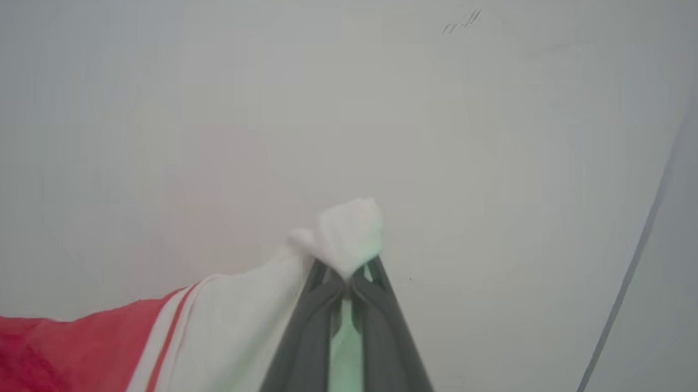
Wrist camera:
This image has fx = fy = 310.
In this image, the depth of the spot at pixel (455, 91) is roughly 360 mm.
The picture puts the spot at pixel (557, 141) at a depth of 357 mm.
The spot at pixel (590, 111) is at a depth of 351 mm.
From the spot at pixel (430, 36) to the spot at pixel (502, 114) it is 126 mm.
